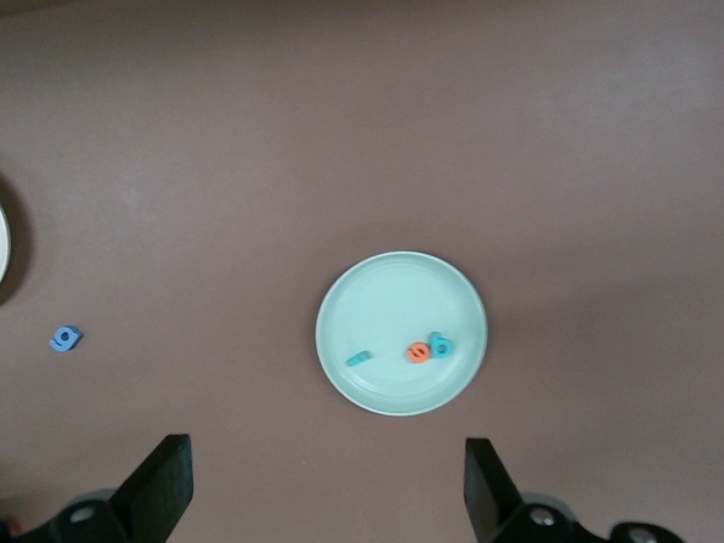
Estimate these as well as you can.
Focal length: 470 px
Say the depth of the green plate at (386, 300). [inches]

22.3 in

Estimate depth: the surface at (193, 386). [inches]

22.9 in

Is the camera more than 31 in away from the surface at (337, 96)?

nope

